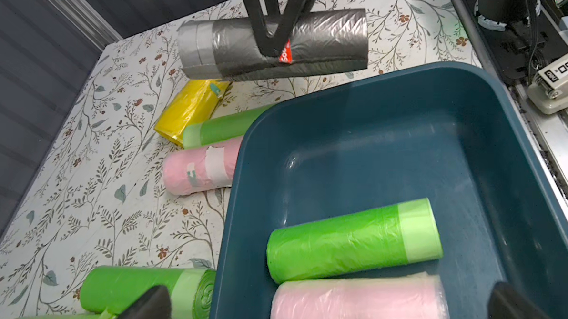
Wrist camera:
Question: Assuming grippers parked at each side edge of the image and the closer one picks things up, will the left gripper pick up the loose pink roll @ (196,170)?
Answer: Yes

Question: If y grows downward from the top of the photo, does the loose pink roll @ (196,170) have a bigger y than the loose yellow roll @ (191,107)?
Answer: Yes

